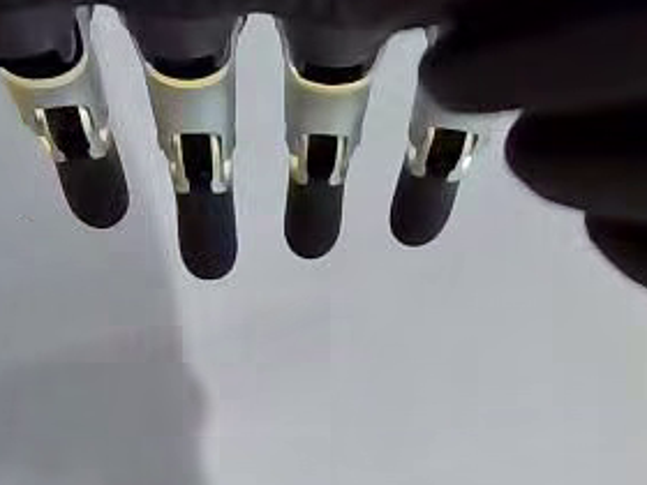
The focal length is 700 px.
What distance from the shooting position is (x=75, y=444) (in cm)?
57.4

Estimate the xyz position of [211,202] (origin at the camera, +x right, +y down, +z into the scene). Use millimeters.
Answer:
(-27, -9, 175)

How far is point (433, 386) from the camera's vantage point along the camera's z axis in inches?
27.15

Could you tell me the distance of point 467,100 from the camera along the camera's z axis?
104mm

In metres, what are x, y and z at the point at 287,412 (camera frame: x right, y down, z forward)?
(-0.034, 0.158, 0.634)

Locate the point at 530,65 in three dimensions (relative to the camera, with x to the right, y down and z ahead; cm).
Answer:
(2.8, -2.3, 9.8)

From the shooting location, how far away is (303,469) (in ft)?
2.034

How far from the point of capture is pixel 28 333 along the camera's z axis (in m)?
0.597

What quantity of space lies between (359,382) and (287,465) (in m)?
0.108

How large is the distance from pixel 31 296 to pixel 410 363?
0.356m

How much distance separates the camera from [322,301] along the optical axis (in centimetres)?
68.3

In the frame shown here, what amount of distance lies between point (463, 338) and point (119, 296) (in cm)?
34.5

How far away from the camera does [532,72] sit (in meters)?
0.099

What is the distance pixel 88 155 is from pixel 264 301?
1.684 feet

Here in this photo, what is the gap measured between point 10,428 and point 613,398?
61.0 cm

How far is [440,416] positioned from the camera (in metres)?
0.682

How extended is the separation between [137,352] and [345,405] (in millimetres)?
198

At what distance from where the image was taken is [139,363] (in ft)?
2.009
